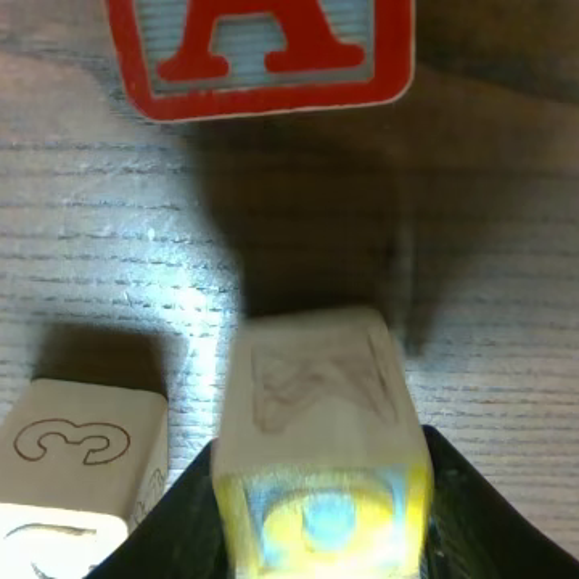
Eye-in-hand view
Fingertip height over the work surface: 2 cm
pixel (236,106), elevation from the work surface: 3 cm
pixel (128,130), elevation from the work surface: 0 cm
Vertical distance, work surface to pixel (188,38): 3 cm
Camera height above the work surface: 9 cm
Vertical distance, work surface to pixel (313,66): 3 cm
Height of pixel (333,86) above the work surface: 3 cm
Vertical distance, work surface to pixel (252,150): 0 cm
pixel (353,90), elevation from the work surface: 3 cm
